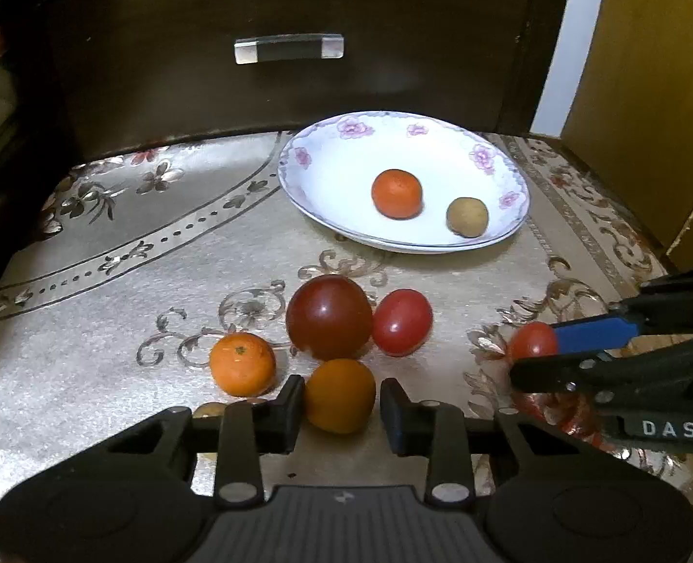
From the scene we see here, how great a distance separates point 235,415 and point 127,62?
0.320m

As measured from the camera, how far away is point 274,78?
0.931ft

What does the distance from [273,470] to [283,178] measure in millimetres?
175

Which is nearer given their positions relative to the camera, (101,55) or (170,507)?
(170,507)

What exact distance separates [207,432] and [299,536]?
0.051 m

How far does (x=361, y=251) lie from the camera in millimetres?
234

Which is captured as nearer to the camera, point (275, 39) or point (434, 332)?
point (434, 332)

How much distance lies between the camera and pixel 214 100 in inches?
11.31

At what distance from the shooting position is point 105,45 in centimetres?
21.2

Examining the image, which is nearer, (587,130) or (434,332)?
(434,332)

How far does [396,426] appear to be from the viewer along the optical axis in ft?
0.339

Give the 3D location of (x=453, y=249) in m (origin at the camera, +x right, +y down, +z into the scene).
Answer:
(0.058, -0.018, 0.191)

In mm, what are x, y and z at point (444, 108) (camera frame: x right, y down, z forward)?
(100, -179, 332)

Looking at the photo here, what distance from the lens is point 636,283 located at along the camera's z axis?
0.225 m

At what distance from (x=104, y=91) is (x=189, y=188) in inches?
5.62

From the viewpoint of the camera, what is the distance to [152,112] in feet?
0.915

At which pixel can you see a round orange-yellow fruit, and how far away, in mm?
(339,395), 136 mm

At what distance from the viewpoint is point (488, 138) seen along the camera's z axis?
1.135 feet
